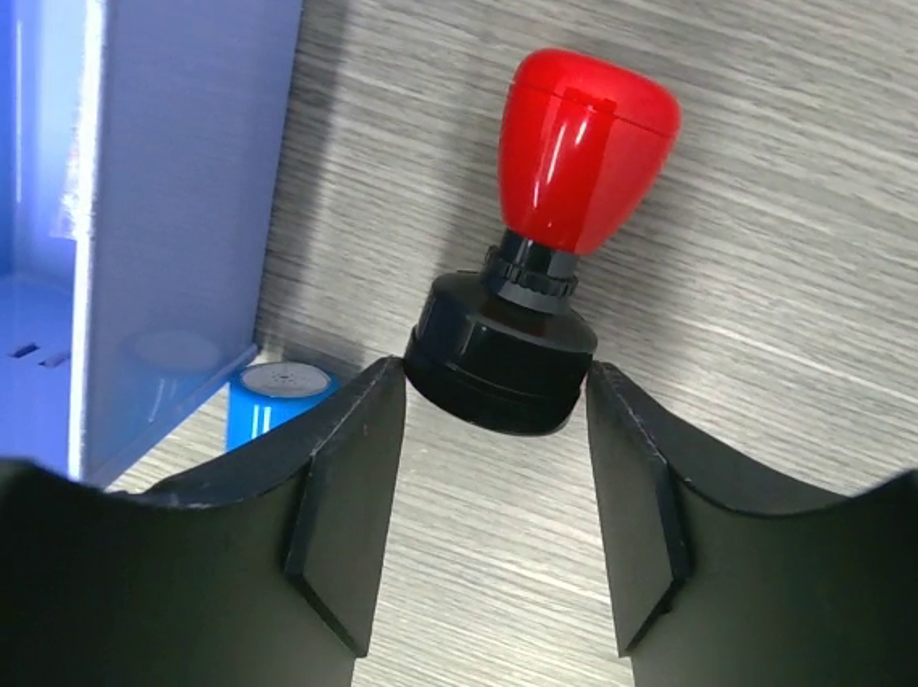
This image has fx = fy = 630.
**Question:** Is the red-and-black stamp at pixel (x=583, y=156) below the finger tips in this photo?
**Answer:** no

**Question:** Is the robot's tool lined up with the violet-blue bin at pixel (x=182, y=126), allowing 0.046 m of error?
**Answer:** no

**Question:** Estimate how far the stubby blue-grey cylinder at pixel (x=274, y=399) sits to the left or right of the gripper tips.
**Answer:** left: 0.052 m

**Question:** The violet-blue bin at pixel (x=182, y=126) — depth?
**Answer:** approximately 0.111 m

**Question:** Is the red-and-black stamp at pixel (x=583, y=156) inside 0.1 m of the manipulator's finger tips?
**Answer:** yes

